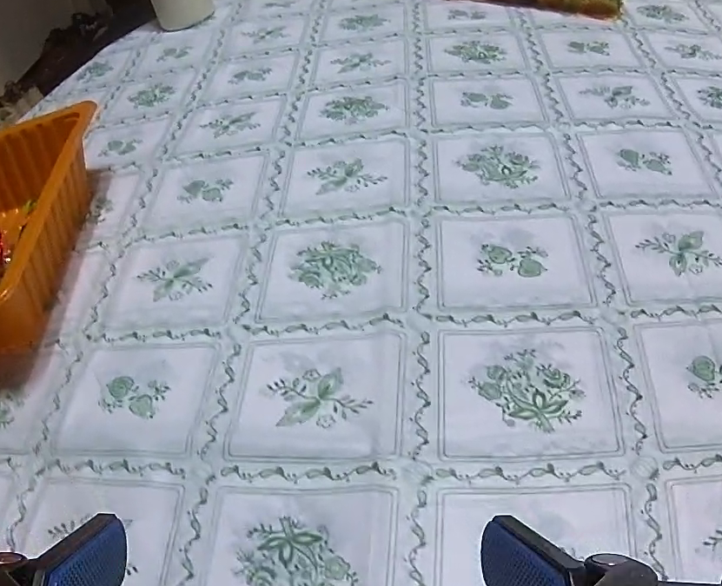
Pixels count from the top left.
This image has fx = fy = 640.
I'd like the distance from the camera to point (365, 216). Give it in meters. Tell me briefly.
The camera is separated from point (365, 216) by 0.401m.
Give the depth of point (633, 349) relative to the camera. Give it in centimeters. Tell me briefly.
Point (633, 349) has a depth from the camera of 30.2cm.
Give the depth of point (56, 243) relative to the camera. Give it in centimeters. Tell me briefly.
The estimated depth of point (56, 243) from the camera is 39.7cm.
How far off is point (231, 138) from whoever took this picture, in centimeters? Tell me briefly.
In camera coordinates, point (231, 138) has a depth of 49.0cm.
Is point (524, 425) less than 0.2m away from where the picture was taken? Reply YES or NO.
NO
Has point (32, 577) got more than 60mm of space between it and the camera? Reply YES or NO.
YES
